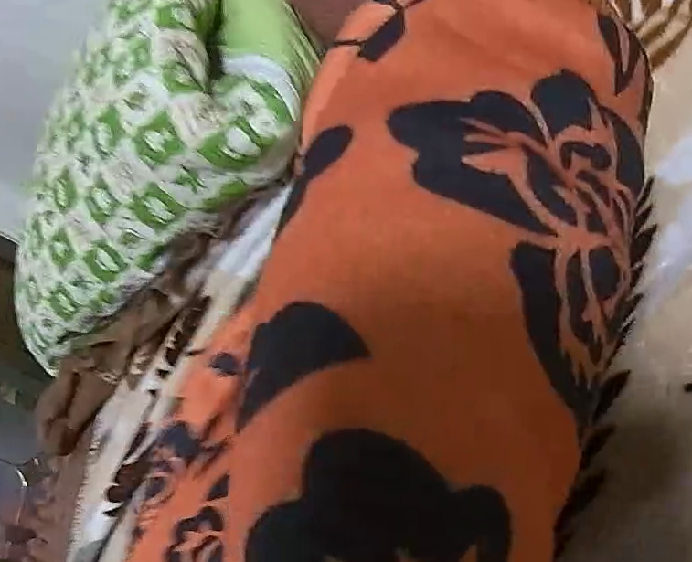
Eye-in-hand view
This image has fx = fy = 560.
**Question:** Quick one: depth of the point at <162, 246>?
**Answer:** about 437mm

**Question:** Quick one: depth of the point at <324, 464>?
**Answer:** about 61mm

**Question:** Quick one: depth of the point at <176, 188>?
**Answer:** about 394mm

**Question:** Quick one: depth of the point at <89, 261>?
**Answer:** about 477mm

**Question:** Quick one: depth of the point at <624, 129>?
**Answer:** about 105mm

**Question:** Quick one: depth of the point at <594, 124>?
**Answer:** about 99mm

